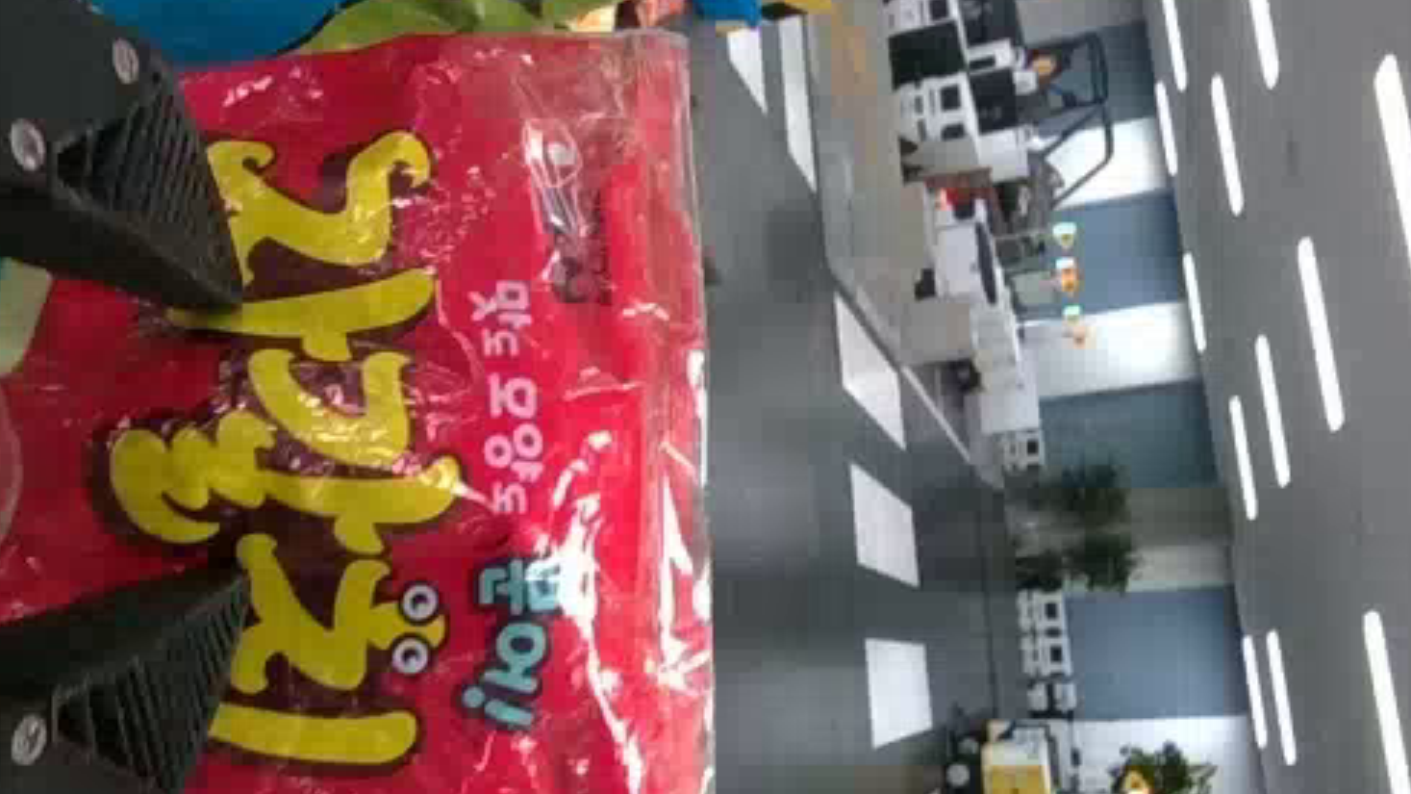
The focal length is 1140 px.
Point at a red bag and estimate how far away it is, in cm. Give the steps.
Pixel: (434, 434)
Edge pixels: (25, 486), (700, 477)
Apparent size = √((700 − 25)² + (486 − 477)²) = 675 px
Physical size ≈ 10.3 cm
Distance = focal length × physical size ÷ apparent size = 1140 × 10.3 ÷ 675 = 17.4 cm
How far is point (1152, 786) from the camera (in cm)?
688.2
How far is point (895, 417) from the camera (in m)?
6.898
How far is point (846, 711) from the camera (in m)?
5.203
